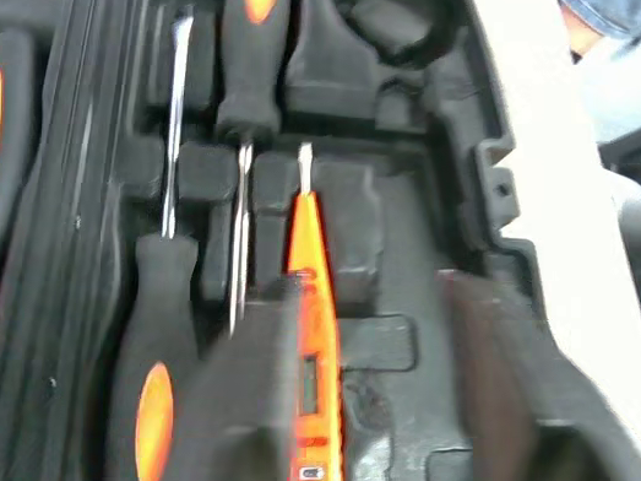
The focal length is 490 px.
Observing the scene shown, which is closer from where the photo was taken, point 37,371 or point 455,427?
point 37,371

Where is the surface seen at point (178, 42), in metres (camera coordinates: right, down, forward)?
(-0.050, -0.071, 0.177)

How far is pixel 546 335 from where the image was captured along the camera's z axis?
7.2 cm

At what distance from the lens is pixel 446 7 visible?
211 millimetres

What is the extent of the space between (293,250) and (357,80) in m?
0.073

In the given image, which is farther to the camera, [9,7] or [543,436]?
[9,7]

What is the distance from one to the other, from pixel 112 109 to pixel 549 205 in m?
0.173

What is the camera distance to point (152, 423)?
0.119 meters

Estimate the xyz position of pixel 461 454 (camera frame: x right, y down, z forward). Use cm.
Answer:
(4.5, 6.8, 14.9)

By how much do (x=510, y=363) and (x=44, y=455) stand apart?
4.19 inches

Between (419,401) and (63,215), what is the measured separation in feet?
0.393

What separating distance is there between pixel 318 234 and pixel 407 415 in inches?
2.53

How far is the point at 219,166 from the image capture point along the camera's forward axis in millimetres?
155

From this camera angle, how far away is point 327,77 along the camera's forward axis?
0.178 meters

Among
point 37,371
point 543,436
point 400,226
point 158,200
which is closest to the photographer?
point 543,436

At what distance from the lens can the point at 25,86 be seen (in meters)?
0.145

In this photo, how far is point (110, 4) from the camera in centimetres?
16.5

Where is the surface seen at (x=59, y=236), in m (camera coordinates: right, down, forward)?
(-0.069, -0.001, 0.131)

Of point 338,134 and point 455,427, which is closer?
point 455,427

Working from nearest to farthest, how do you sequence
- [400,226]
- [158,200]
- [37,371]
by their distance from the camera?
[37,371] → [158,200] → [400,226]

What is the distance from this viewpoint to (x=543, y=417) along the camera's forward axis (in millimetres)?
60

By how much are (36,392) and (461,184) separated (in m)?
0.143

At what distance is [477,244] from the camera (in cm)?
16.4
